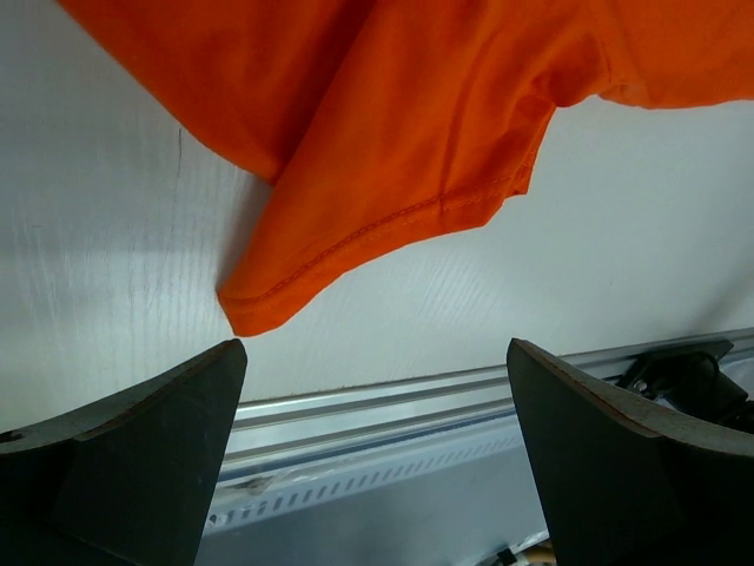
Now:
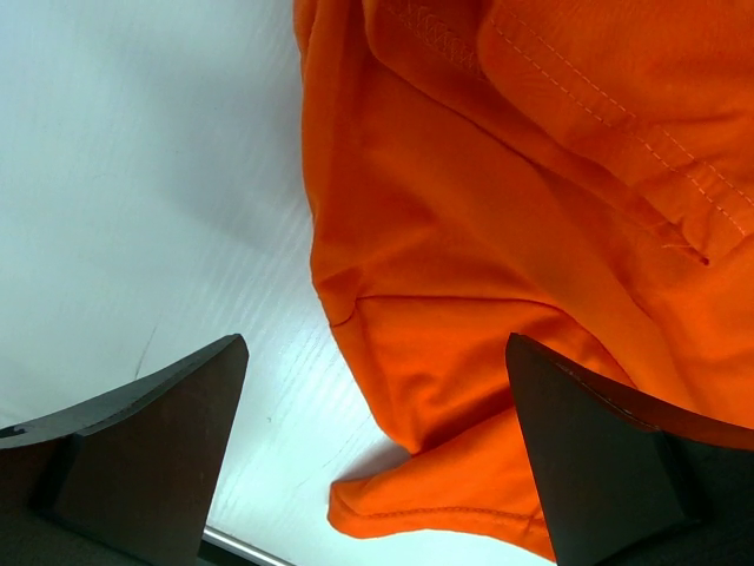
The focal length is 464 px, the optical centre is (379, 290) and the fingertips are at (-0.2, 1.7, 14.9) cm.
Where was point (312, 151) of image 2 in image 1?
out of view
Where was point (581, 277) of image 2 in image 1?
out of view
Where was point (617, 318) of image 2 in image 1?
out of view
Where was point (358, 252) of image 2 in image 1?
out of view
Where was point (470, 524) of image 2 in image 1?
[385, 240]
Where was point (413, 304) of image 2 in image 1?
out of view
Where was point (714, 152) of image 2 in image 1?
out of view
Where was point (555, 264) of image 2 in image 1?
out of view
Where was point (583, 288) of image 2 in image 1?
out of view
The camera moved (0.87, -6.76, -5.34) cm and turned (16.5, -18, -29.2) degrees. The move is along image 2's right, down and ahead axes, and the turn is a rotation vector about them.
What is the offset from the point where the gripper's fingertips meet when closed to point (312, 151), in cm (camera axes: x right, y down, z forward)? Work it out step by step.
In image 1: out of view, so can't triangulate
Depth by eye ≈ 13.6 cm
Right of the camera = (x - centre x) · depth / focal length = (312 - 379) · 13.6 / 464 = -2.0 cm
Down from the camera = (y - centre y) · depth / focal length = (151 - 290) · 13.6 / 464 = -4.1 cm
From the fingertips = (right, down, depth) - fingertips = (-2.0, -4.1, 13.6) - (-0.2, 1.7, 14.9) = (-1.8, -5.8, -1.3) cm
Is that point where the fingertips would close? no
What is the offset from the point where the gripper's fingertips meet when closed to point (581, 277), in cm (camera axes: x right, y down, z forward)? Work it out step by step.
In image 1: out of view, so can't triangulate
Depth by eye ≈ 15.4 cm
Right of the camera = (x - centre x) · depth / focal length = (581 - 379) · 15.4 / 464 = 6.7 cm
Down from the camera = (y - centre y) · depth / focal length = (277 - 290) · 15.4 / 464 = -0.4 cm
From the fingertips = (right, down, depth) - fingertips = (6.7, -0.4, 15.4) - (-0.2, 1.7, 14.9) = (6.9, -2.1, 0.5) cm
Is that point where the fingertips would close? no
